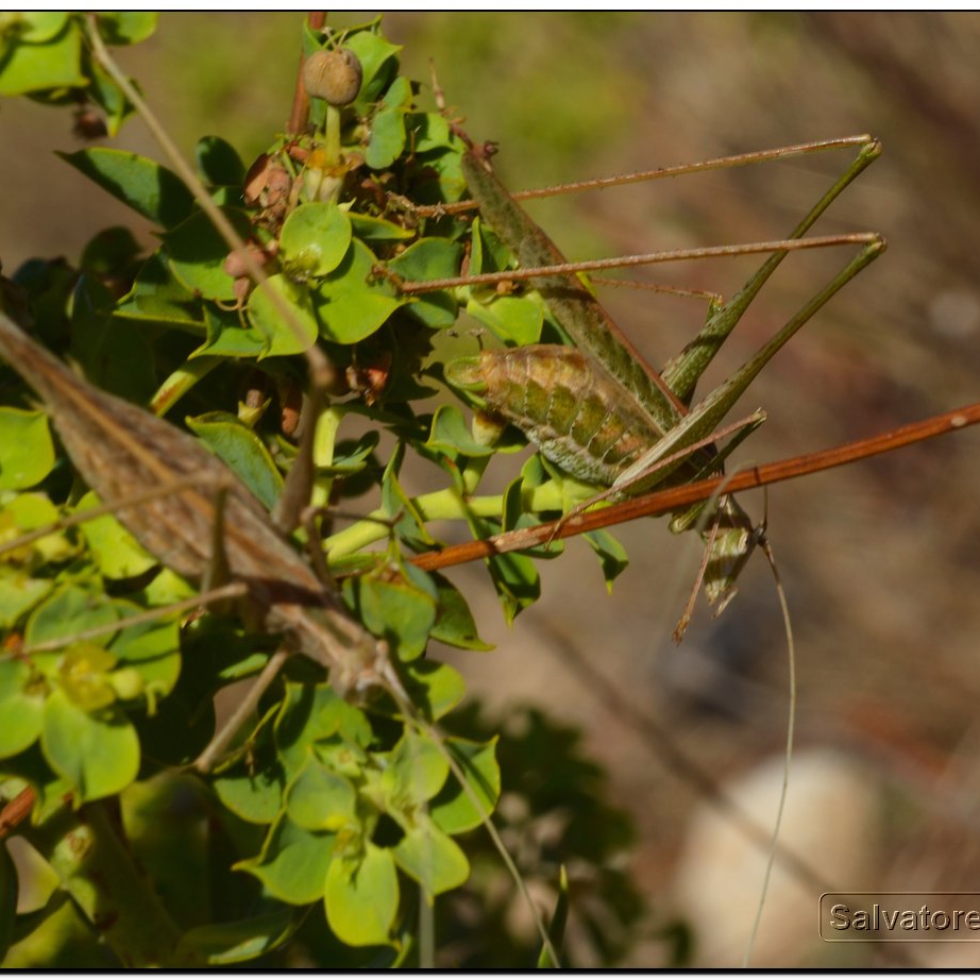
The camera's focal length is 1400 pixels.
I want to know how far the second smaller katydid near (623, 388) is from the camera.
Answer: 10.8cm
Pick the farther one: the blurred rock near (743, 863) or point (40, 602).
Answer: The blurred rock near (743, 863)
So how far is the second smaller katydid near (623, 388) from point (839, 398)?
Answer: 19.3cm
Point (839, 398) is further than the plant stem near (828, 455) by how much?
Answer: 19.9cm
Camera distance of point (91, 446)?
Answer: 8.8cm
